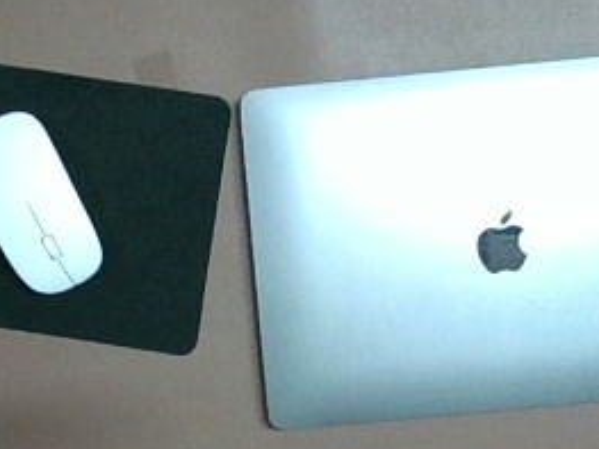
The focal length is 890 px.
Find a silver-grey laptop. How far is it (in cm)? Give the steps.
Location: (504, 238)
Edges: (488, 68), (519, 407)
Size in pixels = sqrt((519 - 488)**2 + (407 - 68)**2) = 340 px
Physical size ~ 20.9 cm
Distance = focal length * physical size / size in pixels = 890 * 20.9 / 340 = 54.7 cm
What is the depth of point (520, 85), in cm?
53.3
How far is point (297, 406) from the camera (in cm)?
56.2
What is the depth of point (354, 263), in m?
0.547
